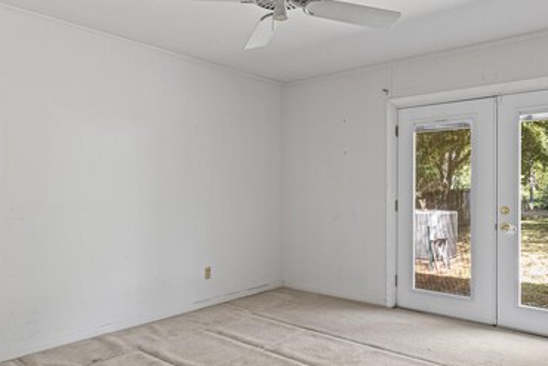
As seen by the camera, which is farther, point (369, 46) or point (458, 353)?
point (369, 46)

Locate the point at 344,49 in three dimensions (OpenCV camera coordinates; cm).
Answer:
(63, -120, 409)

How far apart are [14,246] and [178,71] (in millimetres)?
2099

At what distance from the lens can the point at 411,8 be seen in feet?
10.3

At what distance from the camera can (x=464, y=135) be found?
13.4ft

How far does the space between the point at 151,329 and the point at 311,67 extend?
2979 millimetres

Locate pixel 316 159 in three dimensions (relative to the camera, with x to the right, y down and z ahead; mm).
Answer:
(472, -266, 5096)

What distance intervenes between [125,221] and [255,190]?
1.66m

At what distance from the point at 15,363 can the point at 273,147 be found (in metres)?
3.32

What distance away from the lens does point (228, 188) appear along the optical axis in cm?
478

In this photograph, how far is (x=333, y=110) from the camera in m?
4.94

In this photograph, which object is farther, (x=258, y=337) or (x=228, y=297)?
(x=228, y=297)

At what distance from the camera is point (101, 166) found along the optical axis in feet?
12.0

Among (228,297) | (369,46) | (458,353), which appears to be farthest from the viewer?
(228,297)

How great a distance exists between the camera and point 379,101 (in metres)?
4.58

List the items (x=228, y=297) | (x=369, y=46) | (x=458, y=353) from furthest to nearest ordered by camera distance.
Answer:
(x=228, y=297) → (x=369, y=46) → (x=458, y=353)

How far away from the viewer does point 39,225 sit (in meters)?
3.29

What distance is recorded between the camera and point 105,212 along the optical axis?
3704 mm

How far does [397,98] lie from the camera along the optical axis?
175 inches

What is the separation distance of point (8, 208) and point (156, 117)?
1.46m

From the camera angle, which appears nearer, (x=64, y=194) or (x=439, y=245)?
(x=64, y=194)

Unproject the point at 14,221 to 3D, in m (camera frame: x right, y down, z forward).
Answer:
(-1.84, 0.27, 3.15)

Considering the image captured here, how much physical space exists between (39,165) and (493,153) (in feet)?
12.0
